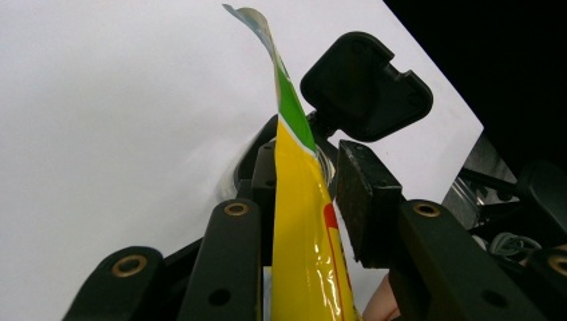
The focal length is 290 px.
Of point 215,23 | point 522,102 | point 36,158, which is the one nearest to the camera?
point 36,158

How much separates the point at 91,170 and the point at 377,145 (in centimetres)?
30.3

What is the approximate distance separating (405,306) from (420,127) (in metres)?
0.378

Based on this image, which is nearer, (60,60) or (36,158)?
(36,158)

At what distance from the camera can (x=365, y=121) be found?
0.683 ft

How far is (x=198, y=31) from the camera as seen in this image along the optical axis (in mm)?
301

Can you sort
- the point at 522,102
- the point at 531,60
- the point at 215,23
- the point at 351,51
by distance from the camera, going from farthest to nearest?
1. the point at 522,102
2. the point at 531,60
3. the point at 215,23
4. the point at 351,51

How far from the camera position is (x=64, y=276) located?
0.208 metres

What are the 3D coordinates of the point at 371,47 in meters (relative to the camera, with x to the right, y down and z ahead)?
(0.050, -0.065, 0.165)

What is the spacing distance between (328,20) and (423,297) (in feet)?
1.255

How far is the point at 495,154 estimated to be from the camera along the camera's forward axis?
1.438 meters

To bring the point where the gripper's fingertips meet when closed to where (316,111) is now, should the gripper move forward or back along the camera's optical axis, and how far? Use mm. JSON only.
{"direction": "forward", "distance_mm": 113}

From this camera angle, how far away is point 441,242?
62 millimetres

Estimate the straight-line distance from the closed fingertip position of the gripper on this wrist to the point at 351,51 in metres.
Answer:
0.095

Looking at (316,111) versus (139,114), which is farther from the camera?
(139,114)

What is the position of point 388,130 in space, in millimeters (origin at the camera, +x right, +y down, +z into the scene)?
(74, -21, 204)

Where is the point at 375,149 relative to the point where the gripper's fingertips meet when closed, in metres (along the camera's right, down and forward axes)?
(0.103, -0.016, 0.247)

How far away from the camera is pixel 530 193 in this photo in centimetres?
35.4

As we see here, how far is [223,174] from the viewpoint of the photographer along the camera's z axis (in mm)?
275

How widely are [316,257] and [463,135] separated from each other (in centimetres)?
45.2

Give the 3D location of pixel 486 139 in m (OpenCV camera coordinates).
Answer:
(1.005, -0.104, 1.429)

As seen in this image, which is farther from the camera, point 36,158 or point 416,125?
point 416,125

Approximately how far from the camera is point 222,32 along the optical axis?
1.023 ft

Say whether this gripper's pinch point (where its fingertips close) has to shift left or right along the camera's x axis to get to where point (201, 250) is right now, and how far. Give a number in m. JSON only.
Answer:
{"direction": "left", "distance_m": 0.027}

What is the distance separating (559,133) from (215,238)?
4.809 ft

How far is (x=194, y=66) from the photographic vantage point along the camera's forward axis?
11.41 inches

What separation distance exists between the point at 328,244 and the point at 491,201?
5.656ft
